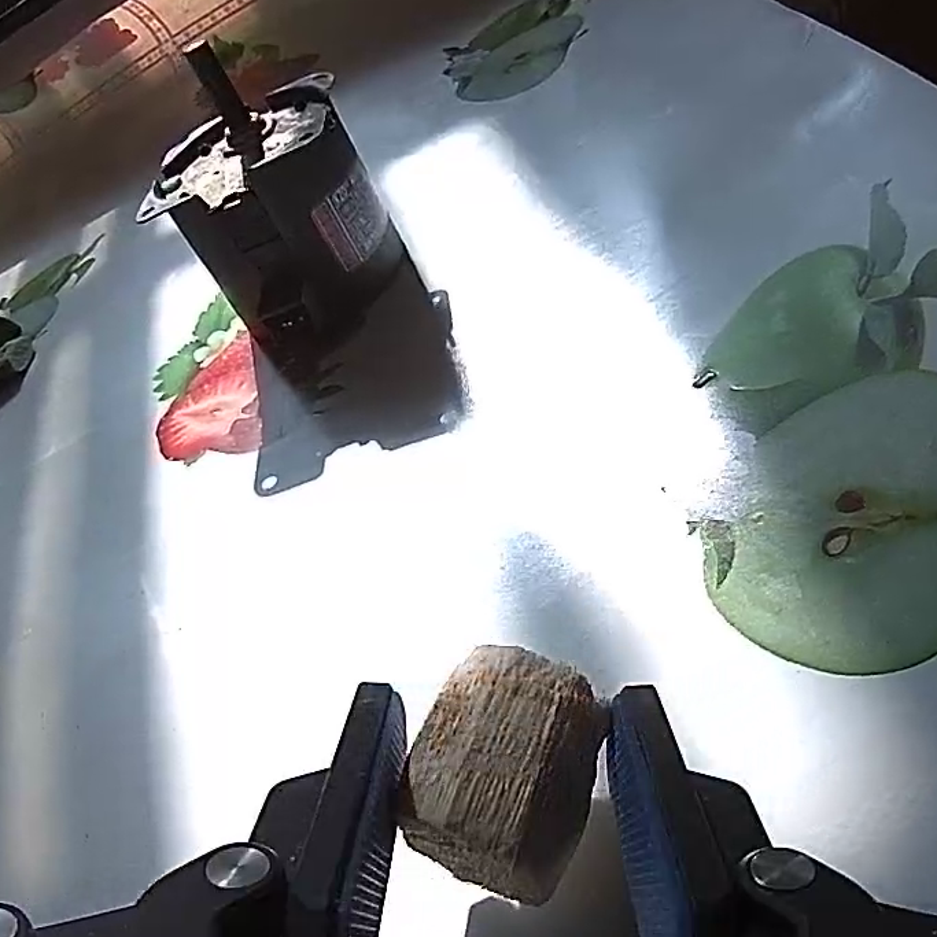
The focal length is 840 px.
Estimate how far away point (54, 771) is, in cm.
17.5
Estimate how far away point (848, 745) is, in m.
0.120
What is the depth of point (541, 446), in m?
0.184
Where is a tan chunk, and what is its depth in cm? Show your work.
Pixel: (498, 775)
Endpoints: (419, 733), (589, 803)
Apparent span = sqrt((589 - 419)**2 + (803 - 733)**2) = 184 px
True span ~ 2.4 cm
Distance = focal length * true span / apparent span = 840 * 2.4 / 184 = 11.0 cm
